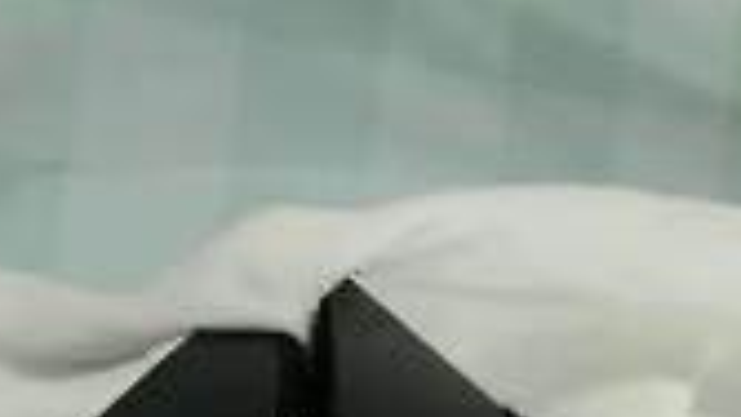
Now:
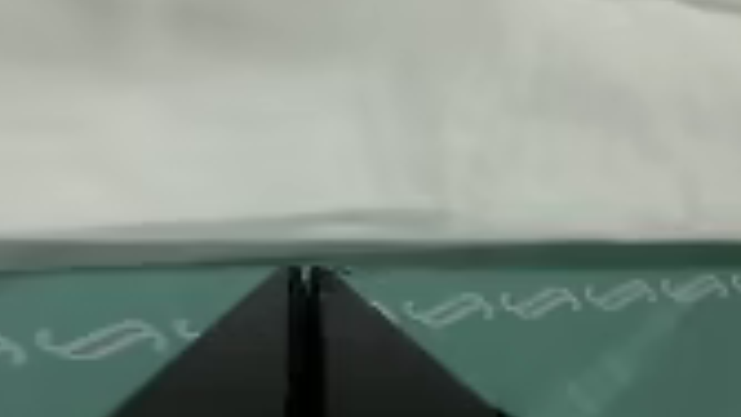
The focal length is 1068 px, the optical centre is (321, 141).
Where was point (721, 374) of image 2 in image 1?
out of view
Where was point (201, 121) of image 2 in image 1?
out of view
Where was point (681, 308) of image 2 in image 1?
out of view
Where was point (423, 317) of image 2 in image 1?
out of view
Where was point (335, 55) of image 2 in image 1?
out of view
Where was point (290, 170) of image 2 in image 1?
out of view
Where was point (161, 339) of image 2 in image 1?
out of view
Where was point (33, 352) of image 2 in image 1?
out of view
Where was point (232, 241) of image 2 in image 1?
out of view
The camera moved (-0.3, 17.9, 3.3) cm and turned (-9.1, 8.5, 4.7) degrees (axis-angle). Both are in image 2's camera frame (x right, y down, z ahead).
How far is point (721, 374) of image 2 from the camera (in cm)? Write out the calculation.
In image 1: out of view, so can't triangulate
Depth by eye ≈ 37.5 cm
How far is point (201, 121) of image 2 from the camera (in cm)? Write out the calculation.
In image 1: out of view, so can't triangulate
Depth by eye ≈ 26.9 cm
